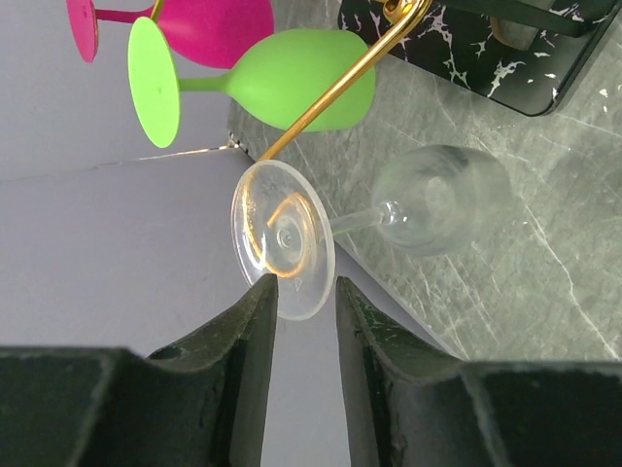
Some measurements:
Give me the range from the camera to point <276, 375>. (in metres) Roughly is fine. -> 0.42 m.
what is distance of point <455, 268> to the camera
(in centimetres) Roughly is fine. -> 44 cm.
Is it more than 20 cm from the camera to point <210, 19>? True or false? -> True.
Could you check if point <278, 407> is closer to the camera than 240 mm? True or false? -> False.
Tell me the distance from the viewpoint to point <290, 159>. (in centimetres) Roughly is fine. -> 60 cm.
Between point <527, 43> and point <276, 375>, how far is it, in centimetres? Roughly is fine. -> 40 cm.
